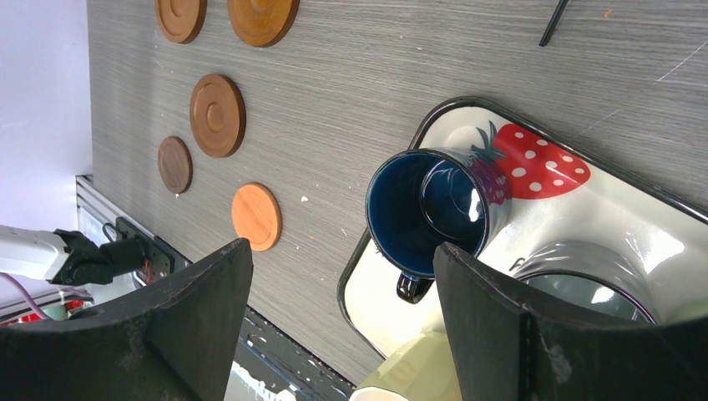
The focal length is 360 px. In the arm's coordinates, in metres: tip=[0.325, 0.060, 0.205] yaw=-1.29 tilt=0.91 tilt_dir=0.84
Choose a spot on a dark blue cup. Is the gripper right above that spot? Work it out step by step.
Dark blue cup: at (438, 196)
Going straight down, the gripper lands at: (469, 200)
Offset right in the picture ≈ -0.026 m
Offset up in the picture ≈ 0.001 m
Picture right, in the arm's axes = (cos(yaw), sin(yaw)) = (cos(-1.29), sin(-1.29)) = (0.277, -0.961)
Picture up, in the arm's axes = (-sin(yaw), cos(yaw)) = (0.961, 0.277)
Move = offset right · picture right + offset up · picture up = -0.026 · (0.277, -0.961) + 0.001 · (0.961, 0.277) = (-0.006, 0.025) m
New position = tip + move = (0.325, 0.060) + (-0.006, 0.025) = (0.319, 0.085) m
Length of the move = √((-0.006)² + 0.025²) = 0.026 m
Lined up (within 0.02 m)? 0.026 ≥ 0.02, so no
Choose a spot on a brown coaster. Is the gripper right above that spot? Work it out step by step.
Brown coaster: at (261, 18)
Going straight down, the gripper lands at: (469, 200)
Offset right in the picture ≈ -0.238 m
Offset up in the picture ≈ 0.189 m
Picture right, in the arm's axes = (cos(yaw), sin(yaw)) = (cos(-1.29), sin(-1.29)) = (0.277, -0.961)
Picture up, in the arm's axes = (-sin(yaw), cos(yaw)) = (0.961, 0.277)
Move = offset right · picture right + offset up · picture up = -0.238 · (0.277, -0.961) + 0.189 · (0.961, 0.277) = (0.116, 0.281) m
New position = tip + move = (0.325, 0.060) + (0.116, 0.281) = (0.441, 0.341) m
Length of the move = √(0.116² + 0.281²) = 0.304 m
Lined up (within 0.02 m)? 0.304 ≥ 0.02, so no
